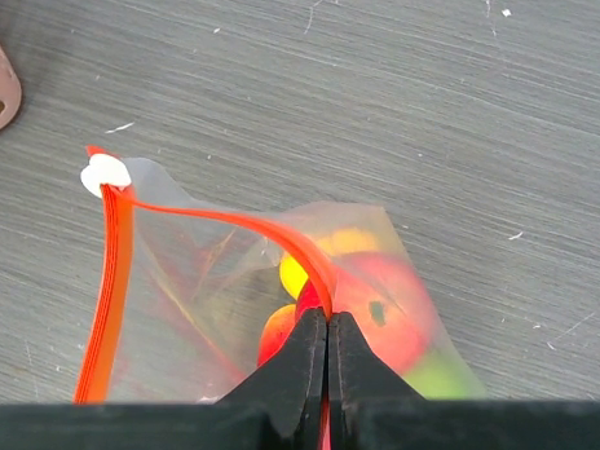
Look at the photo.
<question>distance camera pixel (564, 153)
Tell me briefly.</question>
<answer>413 millimetres.</answer>
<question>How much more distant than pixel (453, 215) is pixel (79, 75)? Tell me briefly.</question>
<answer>Looks like 66 millimetres.</answer>
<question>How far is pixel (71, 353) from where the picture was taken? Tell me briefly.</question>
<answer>About 393 millimetres.</answer>
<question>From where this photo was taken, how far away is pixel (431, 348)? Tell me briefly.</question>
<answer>372 millimetres or so.</answer>
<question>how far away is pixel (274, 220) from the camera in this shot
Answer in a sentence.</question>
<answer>I'd estimate 412 millimetres.</answer>
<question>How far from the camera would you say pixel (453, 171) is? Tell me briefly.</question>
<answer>Close to 416 millimetres.</answer>
